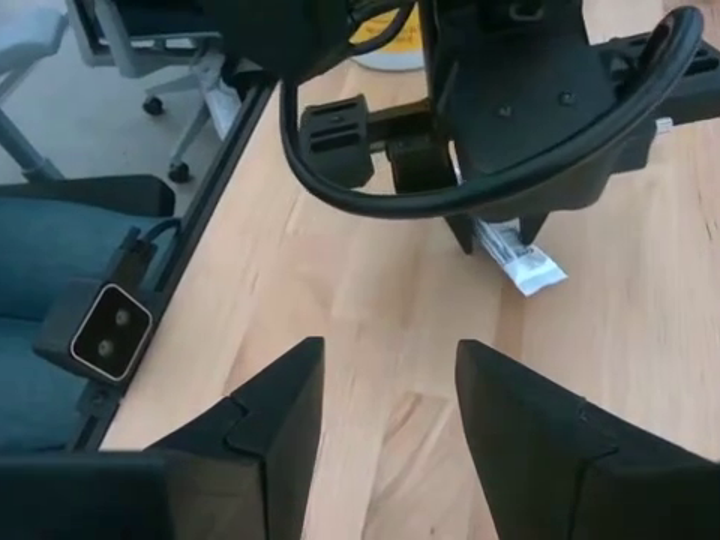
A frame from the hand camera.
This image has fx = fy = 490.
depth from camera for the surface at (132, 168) about 63.2 inches
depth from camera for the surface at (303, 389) about 3.1 inches
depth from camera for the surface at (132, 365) about 10.7 inches
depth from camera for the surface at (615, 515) about 2.4 inches
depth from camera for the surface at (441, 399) about 9.7 inches
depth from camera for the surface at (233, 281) about 12.0 inches
